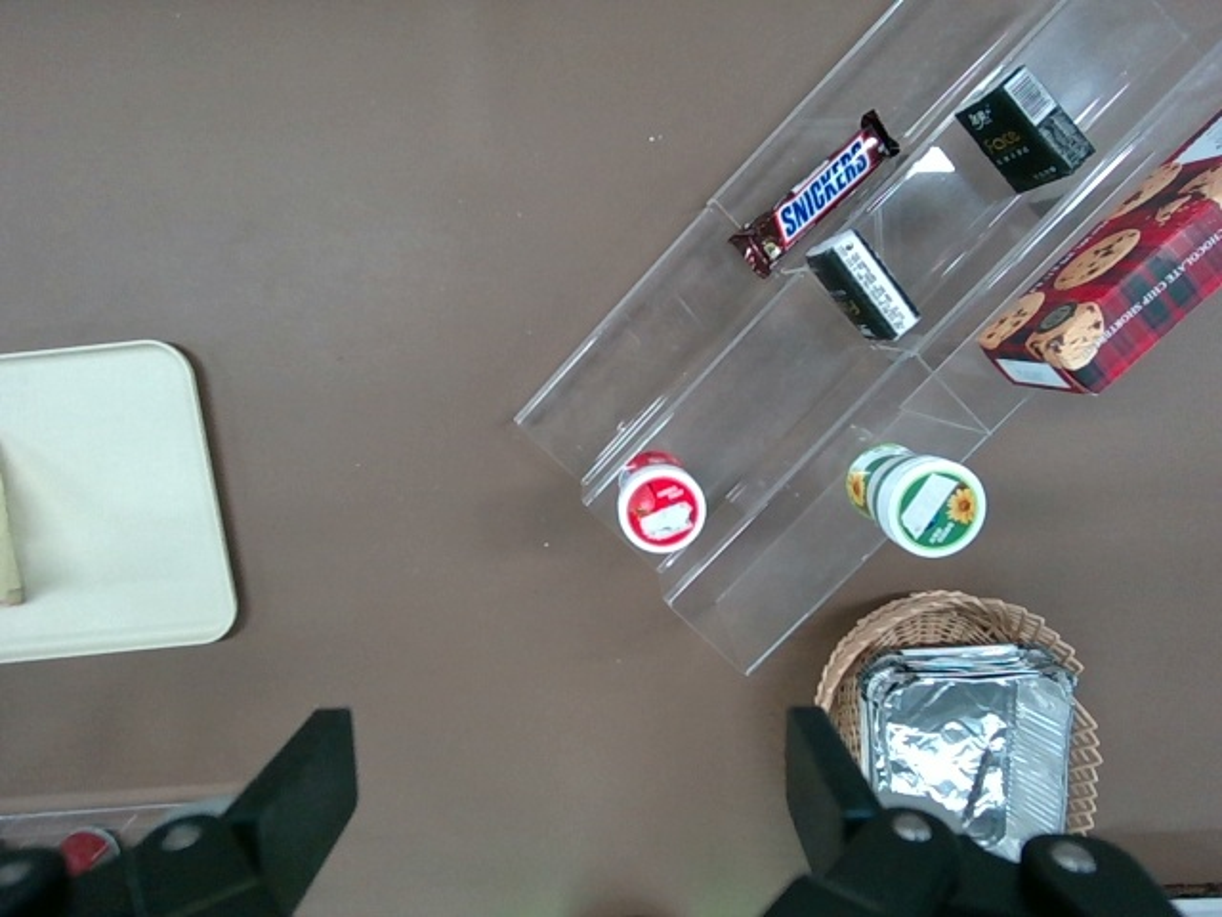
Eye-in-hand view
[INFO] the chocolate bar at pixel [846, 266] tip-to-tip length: 70 millimetres
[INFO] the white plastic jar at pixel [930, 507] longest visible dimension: 82 millimetres
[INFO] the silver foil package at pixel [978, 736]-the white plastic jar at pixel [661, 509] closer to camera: the white plastic jar
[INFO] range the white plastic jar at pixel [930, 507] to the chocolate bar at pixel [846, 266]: 147 millimetres
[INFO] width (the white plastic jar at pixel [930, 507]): 48 millimetres
